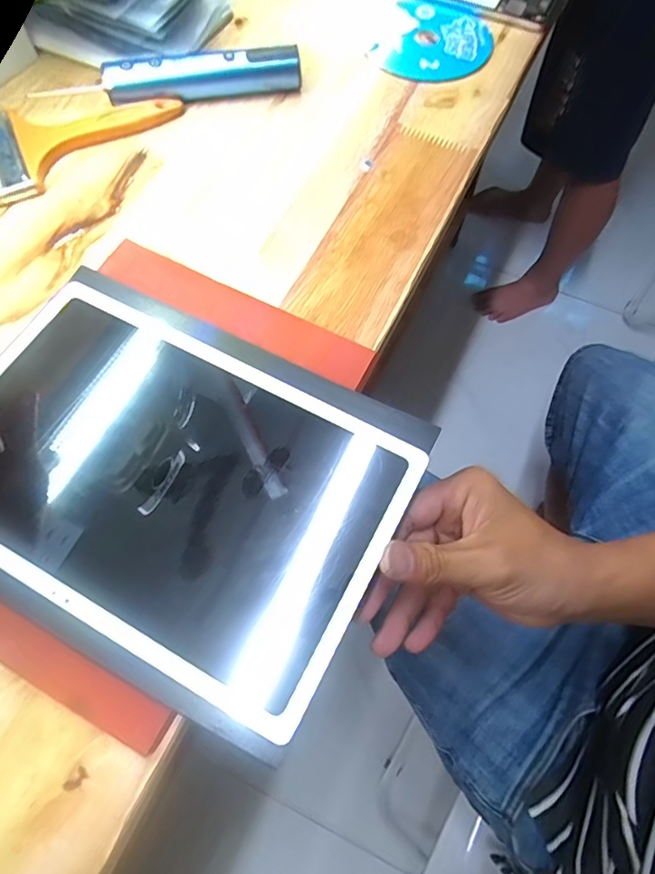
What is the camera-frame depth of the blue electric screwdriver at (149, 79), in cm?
40.6
